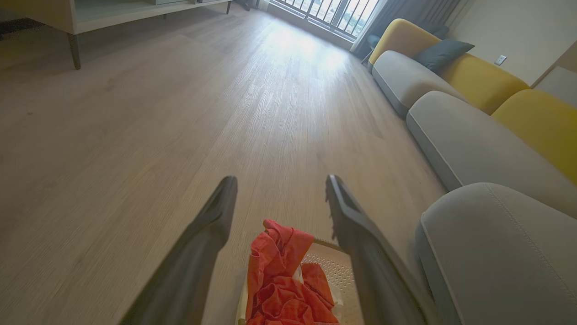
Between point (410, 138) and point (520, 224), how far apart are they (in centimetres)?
119.8

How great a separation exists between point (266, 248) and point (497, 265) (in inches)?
21.02

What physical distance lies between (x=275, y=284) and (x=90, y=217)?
445mm

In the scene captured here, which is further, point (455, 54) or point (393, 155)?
point (455, 54)

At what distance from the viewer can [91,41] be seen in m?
0.990

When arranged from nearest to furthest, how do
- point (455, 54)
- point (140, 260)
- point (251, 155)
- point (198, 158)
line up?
point (140, 260) < point (198, 158) < point (251, 155) < point (455, 54)

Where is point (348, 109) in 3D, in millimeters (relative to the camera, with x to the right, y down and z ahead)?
(419, -379, 1566)

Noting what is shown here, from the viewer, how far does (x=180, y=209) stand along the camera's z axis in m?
0.592

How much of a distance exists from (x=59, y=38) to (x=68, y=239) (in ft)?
3.368

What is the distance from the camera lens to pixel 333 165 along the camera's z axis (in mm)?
995

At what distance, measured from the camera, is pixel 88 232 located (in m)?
0.476

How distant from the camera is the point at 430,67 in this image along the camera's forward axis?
7.341 feet

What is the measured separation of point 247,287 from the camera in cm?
36.2

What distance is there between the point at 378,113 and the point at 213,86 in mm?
1274

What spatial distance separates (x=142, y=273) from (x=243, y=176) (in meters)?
0.377

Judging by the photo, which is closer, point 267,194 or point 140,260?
point 140,260

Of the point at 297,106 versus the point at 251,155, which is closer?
the point at 251,155

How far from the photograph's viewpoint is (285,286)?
0.470 metres

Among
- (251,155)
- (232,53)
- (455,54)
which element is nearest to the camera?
(251,155)

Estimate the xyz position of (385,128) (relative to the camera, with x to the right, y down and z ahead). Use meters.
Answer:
(0.680, -0.238, 1.558)

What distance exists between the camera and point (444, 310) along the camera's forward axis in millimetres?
584

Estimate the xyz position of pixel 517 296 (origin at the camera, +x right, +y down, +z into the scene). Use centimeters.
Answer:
(47.6, 28.0, 44.3)

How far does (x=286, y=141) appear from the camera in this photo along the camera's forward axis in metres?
0.997
